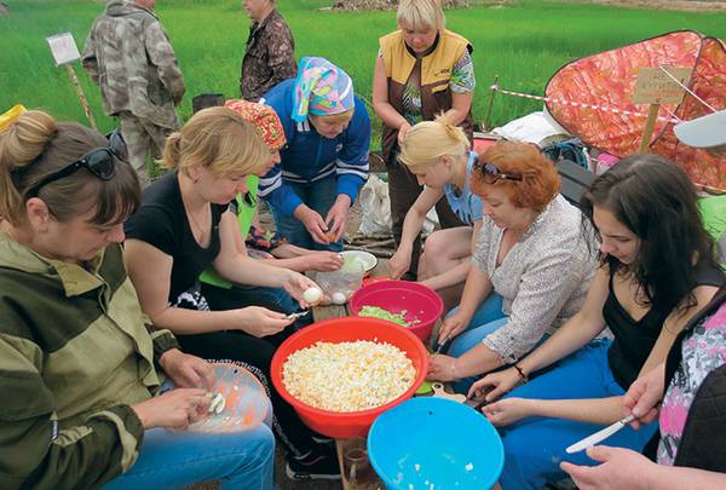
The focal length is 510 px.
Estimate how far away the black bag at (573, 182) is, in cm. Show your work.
Opposite edges: (556, 164), (591, 184)
Actual span ~ 24.8 cm
Apparent span = sqrt((591 - 556)**2 + (184 - 164)**2) = 40 px
Distance from the camera = focal length * actual span / apparent span = 510 * 24.8 / 40 = 316.2 cm
